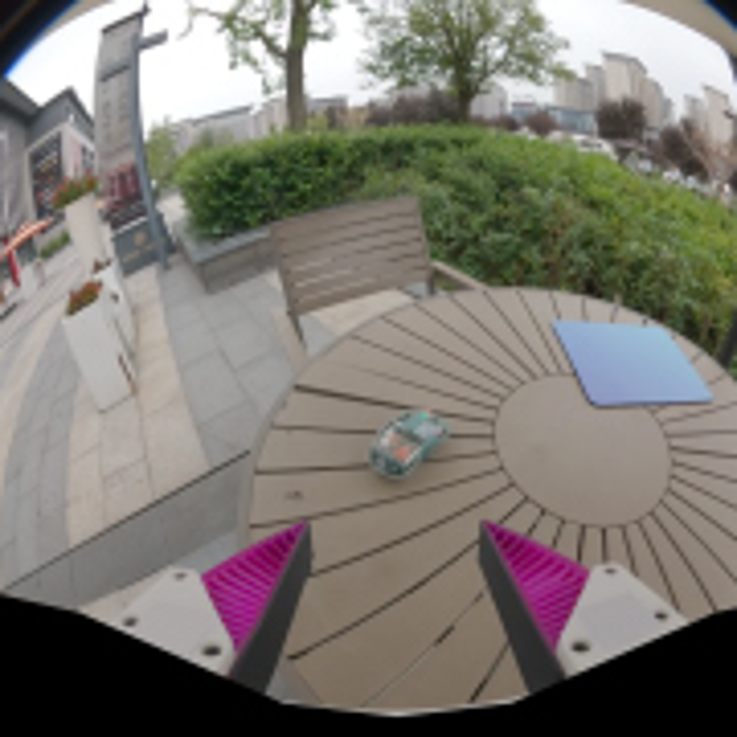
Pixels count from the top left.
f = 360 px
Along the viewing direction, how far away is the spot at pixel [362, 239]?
about 1044 millimetres

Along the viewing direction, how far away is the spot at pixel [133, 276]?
about 3935 millimetres

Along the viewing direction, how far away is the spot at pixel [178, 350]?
about 2189 millimetres

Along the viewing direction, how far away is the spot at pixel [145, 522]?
about 1162 millimetres

